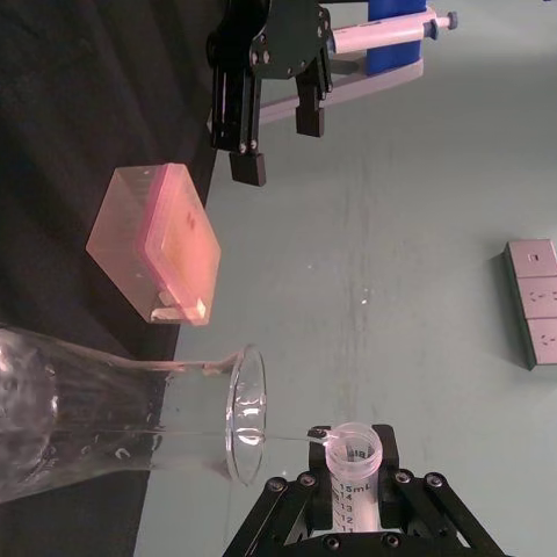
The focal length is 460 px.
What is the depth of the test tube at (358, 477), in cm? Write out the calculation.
Real size ≈ 1.4 cm
Endpoints: (331, 477), (377, 477)
Size in the image = 377 − 331 = 46 px
Distance from the camera = focal length × real size / size in the image = 460 × 1.4 / 46 = 14.0 cm
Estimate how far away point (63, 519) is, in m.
0.29
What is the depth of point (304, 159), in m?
1.08
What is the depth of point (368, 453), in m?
0.14
